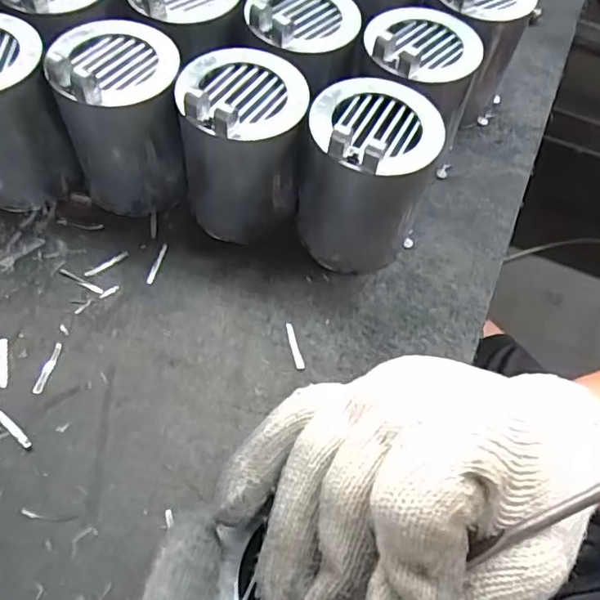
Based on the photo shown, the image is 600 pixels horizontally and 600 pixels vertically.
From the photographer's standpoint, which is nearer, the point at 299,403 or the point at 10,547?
the point at 299,403

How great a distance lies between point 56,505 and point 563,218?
4.291 ft

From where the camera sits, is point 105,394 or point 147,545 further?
point 105,394

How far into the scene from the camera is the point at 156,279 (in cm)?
40.7

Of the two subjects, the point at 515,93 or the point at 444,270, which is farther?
the point at 515,93

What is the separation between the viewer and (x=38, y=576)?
0.300 m

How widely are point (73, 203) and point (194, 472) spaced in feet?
0.779

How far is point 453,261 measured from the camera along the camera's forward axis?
0.438 meters

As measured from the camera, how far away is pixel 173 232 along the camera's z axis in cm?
43.3

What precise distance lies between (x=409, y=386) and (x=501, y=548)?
0.063m

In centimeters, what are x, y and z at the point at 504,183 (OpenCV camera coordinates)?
(18.4, -10.5, 49.0)

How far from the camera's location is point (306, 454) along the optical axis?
8.19 inches

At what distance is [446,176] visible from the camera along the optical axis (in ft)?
1.604

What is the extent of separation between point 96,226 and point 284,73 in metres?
0.187

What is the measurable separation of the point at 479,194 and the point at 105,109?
1.028 ft

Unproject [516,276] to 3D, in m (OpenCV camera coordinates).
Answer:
(0.529, -0.057, 1.333)

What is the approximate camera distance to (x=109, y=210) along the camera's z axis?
0.437 m

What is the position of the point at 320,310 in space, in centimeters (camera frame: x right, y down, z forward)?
(1.5, 0.8, 40.5)

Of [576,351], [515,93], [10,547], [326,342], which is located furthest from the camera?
[576,351]

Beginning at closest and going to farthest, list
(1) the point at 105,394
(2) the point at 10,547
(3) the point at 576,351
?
(2) the point at 10,547 < (1) the point at 105,394 < (3) the point at 576,351

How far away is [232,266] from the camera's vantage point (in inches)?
16.55

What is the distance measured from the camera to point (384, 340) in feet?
1.314

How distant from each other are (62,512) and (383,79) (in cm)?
34.3
